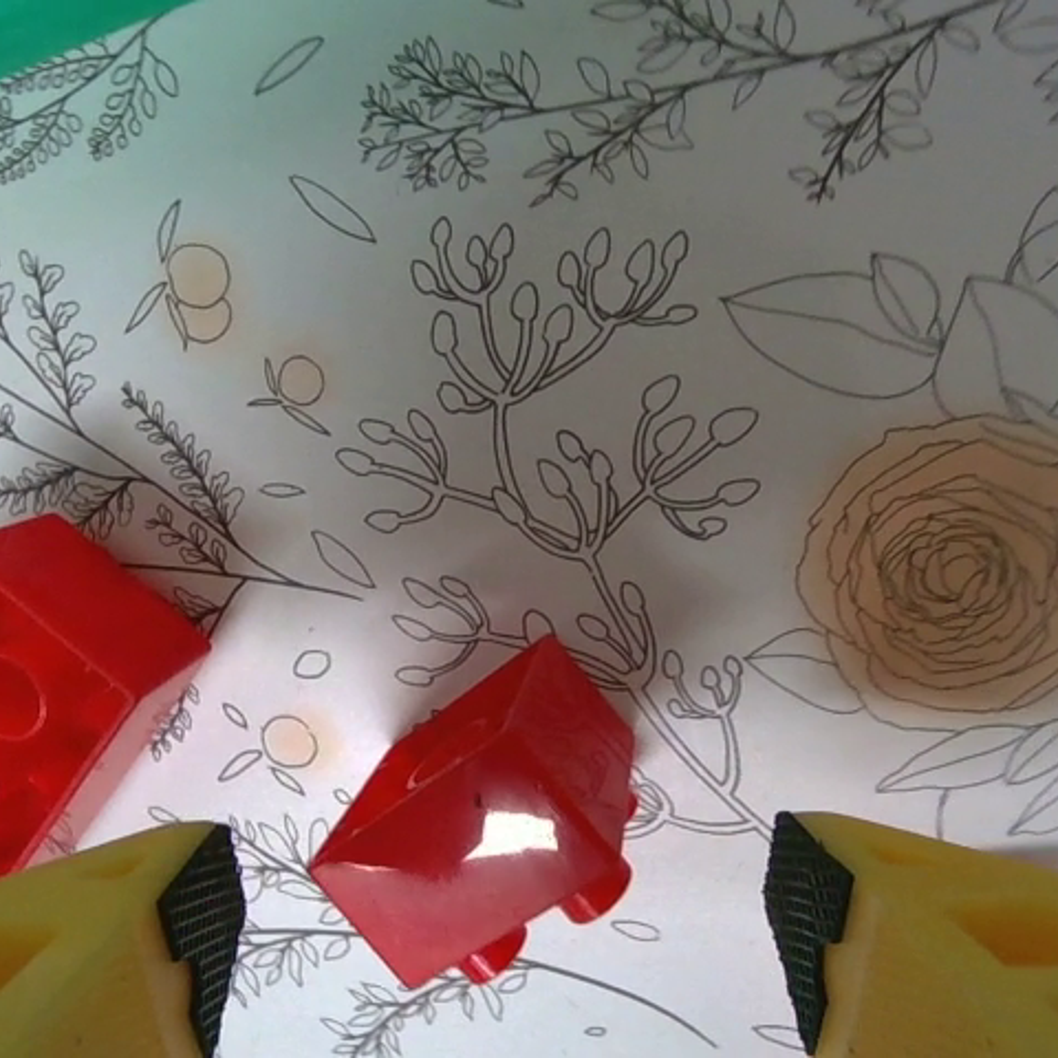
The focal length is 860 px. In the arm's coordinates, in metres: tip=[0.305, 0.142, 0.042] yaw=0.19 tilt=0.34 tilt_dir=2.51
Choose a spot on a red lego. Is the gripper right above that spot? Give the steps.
Red lego: at (483, 825)
Going straight down, the gripper lands at: (504, 856)
Gap right in the image: about -0.002 m
Gap up in the image: about 0.004 m
Image right, in the arm's axes = (cos(yaw), sin(yaw)) = (cos(0.19), sin(0.19)) = (0.982, 0.189)
Image up, in the arm's axes = (-sin(yaw), cos(yaw)) = (-0.189, 0.982)
Move = gap right * image right + gap up * image up = -0.002 * (0.982, 0.189) + 0.004 * (-0.189, 0.982) = (-0.003, 0.004) m
Goal = tip + move = (0.305, 0.142) + (-0.003, 0.004) = (0.302, 0.146) m
Length of the move = sqrt((-0.003)^2 + 0.004^2) = 0.005 m
Lined up (within 0.02 m)? 0.005 < 0.02, so yes
